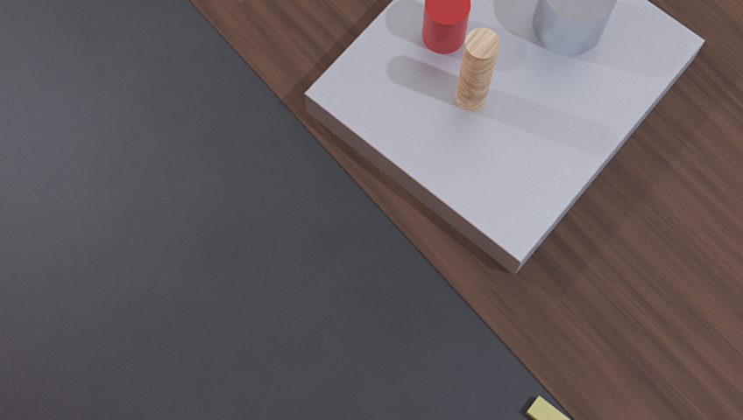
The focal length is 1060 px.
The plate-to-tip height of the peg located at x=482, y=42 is 65 mm.
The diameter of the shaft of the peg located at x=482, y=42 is 18 mm.
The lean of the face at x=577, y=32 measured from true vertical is 0 degrees.
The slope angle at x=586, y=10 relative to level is 0 degrees.
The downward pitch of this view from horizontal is 71 degrees.
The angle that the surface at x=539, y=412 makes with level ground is 1 degree.
